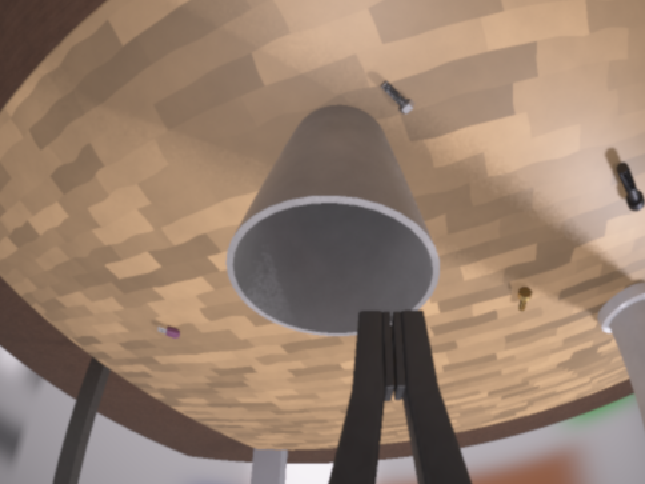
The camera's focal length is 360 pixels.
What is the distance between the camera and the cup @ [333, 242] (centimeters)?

21.8 centimeters.

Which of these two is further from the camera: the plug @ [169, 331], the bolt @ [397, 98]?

The plug.

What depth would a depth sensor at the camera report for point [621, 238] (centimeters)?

27.0 centimeters.

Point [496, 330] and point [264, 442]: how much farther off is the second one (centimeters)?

43.7 centimeters.

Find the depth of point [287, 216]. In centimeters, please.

21.0 centimeters.

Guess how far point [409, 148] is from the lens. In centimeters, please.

22.6 centimeters.

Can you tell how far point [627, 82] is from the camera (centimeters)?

16.6 centimeters.

